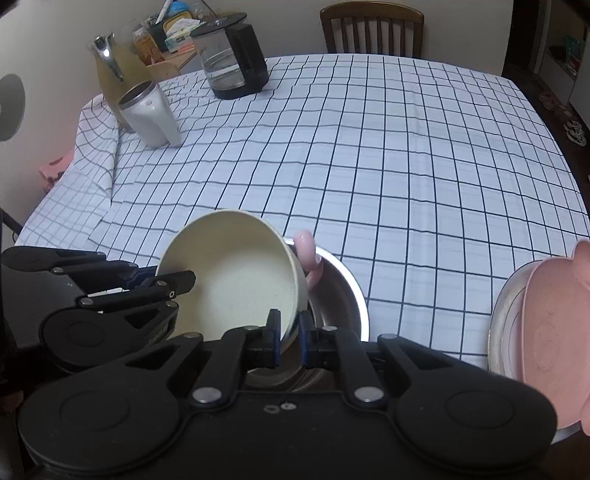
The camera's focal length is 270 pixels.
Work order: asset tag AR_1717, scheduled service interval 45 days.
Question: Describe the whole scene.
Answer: A black gripper is at a cream-coloured vessel with a pink handle, tipped over a steel bowl on a cloth-covered table. A pink bowl sits at the right edge, and a clear jug with a black lid and handle stands at the back near a white steel-lined mug. A wooden chair is on the far side of the table.

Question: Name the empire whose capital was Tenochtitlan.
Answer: The Aztec Empire

Question: So is the point located at <110, 74> further from the camera than 0.75 meters, would you say? Return JSON.
Answer: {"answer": false}

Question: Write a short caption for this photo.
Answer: A black gripper with a cream, pink-handled vessel over a steel bowl on a dining table.

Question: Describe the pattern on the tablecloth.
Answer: It is white with a grid of thin dark lines.

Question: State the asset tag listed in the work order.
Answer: AR_1717

